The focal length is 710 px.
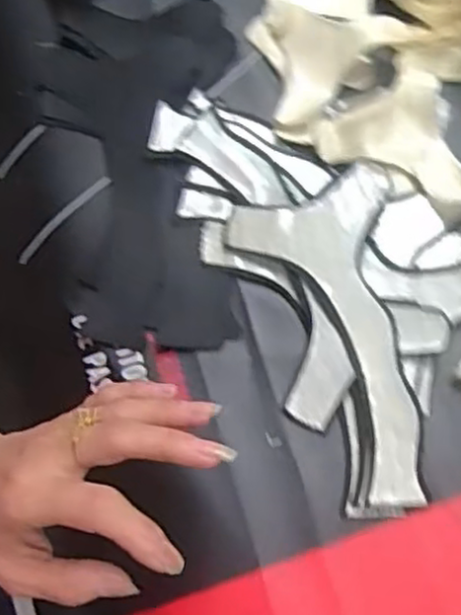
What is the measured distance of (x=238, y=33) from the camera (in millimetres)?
453

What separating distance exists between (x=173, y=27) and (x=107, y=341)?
201 millimetres

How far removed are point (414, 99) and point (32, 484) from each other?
0.287m

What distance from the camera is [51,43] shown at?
451 millimetres

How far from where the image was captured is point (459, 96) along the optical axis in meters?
0.432

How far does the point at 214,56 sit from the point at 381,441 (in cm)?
25.3

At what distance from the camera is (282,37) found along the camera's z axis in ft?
1.427

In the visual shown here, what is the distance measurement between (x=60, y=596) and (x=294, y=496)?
12.2cm

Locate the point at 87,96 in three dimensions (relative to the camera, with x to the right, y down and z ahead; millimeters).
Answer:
(-83, -126, 438)

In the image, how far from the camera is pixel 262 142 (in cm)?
42.0

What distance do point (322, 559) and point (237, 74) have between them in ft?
0.953

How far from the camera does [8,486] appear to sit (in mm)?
319

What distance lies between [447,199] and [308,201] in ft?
0.259

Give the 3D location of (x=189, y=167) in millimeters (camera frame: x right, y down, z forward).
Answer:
(-22, -80, 410)

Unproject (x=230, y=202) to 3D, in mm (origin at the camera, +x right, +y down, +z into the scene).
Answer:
(2, -59, 406)

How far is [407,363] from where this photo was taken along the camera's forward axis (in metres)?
0.375

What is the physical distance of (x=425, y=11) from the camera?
0.417 metres

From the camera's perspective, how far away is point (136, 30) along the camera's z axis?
1.482ft
